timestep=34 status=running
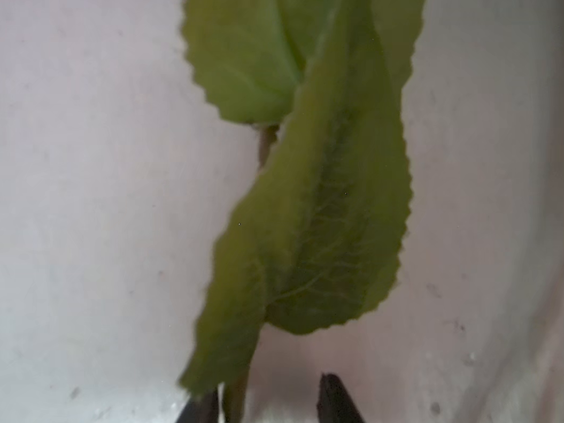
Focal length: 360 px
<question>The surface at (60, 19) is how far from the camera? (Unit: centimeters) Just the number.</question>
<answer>10.2</answer>
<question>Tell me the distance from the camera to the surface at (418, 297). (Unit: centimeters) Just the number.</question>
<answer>10.2</answer>
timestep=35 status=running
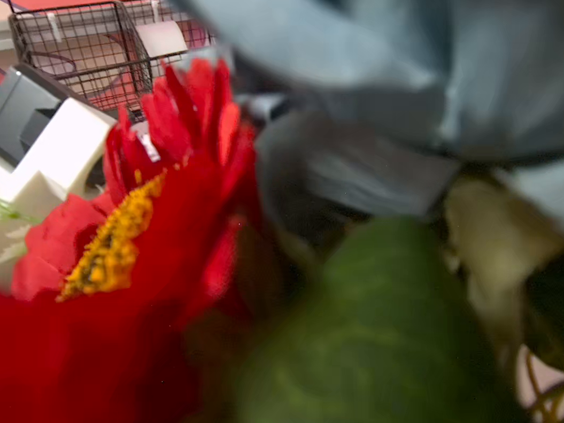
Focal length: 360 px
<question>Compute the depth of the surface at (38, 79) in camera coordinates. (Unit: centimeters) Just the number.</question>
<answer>12.5</answer>
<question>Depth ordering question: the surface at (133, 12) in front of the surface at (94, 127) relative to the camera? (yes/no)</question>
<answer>No</answer>
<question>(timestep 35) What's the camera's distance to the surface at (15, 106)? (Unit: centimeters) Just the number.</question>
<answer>12.3</answer>
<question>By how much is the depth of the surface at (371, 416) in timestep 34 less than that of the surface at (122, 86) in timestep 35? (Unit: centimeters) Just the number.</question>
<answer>39.4</answer>
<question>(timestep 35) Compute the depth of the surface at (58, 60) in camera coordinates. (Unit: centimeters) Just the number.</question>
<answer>45.3</answer>
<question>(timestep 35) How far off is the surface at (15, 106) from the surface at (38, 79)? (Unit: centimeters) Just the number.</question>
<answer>1.2</answer>
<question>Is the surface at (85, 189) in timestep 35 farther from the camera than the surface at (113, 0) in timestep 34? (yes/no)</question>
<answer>Yes</answer>
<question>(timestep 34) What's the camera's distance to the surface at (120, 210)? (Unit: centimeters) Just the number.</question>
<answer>10.6</answer>
